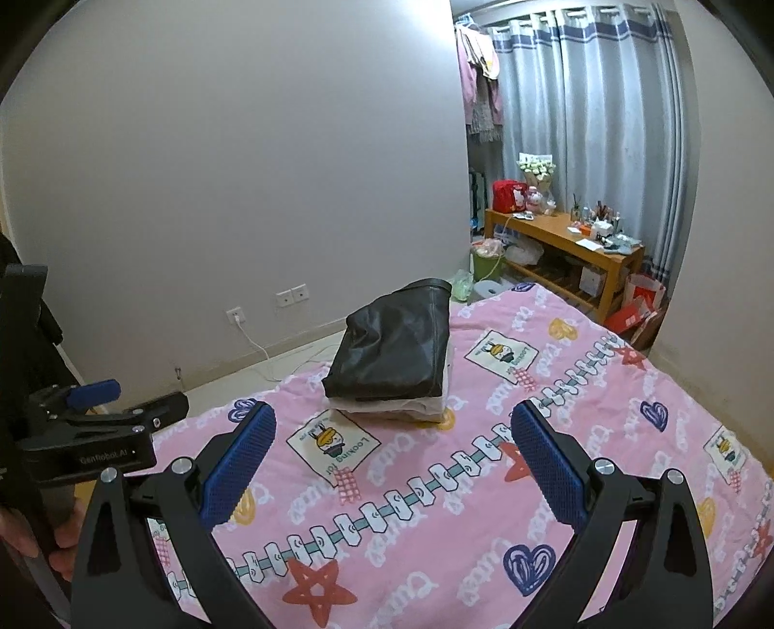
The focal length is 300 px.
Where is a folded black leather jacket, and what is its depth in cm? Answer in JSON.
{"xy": [394, 344], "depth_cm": 75.3}
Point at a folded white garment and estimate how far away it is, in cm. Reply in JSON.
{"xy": [397, 409], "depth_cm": 68.1}
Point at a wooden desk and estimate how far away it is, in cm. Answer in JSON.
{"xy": [566, 242], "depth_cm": 147.3}
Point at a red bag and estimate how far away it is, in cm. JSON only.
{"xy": [508, 196], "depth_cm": 182.2}
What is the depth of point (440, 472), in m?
0.601
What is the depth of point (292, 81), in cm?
98.2
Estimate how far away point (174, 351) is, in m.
1.422
